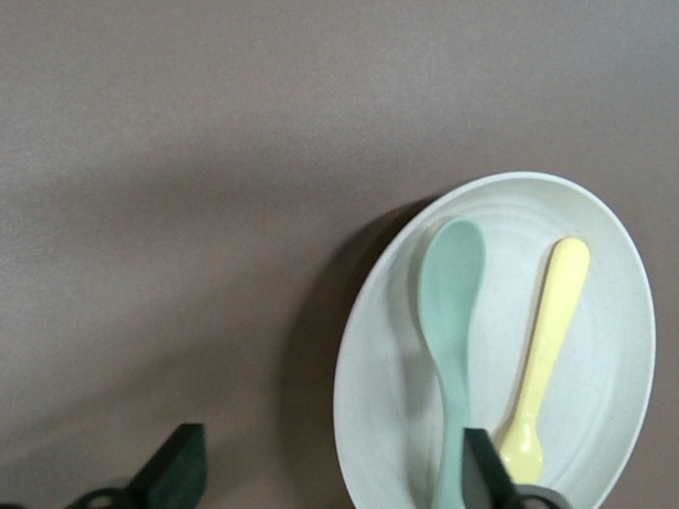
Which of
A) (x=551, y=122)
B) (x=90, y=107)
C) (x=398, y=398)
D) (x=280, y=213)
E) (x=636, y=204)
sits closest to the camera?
(x=90, y=107)

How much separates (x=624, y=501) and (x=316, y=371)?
24.5cm

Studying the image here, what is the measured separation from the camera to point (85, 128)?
0.184 meters

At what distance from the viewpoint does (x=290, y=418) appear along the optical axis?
220 millimetres

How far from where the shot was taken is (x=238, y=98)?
20.4cm

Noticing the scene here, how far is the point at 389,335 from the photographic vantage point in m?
0.235

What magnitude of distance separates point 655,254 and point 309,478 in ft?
0.843

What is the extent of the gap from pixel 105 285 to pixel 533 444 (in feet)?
0.725

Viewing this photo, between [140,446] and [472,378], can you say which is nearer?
[140,446]

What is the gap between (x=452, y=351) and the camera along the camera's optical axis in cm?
22.8

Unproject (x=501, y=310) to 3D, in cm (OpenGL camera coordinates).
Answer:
(8.6, -3.0, -25.9)

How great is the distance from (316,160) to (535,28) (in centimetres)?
14.6

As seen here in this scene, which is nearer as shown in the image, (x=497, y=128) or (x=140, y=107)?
(x=140, y=107)

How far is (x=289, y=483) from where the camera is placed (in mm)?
221

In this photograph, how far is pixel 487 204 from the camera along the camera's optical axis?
242 mm

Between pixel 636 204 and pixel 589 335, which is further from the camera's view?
pixel 636 204

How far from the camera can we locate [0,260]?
0.576 feet

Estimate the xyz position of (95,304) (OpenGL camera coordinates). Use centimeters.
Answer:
(-9.0, -1.9, -18.7)

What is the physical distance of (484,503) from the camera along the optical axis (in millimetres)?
118

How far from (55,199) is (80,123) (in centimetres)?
2.8

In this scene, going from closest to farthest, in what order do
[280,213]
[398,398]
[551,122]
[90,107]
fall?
[90,107] < [280,213] < [398,398] < [551,122]

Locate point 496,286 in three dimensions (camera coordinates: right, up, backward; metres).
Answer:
(0.083, -0.017, -0.258)
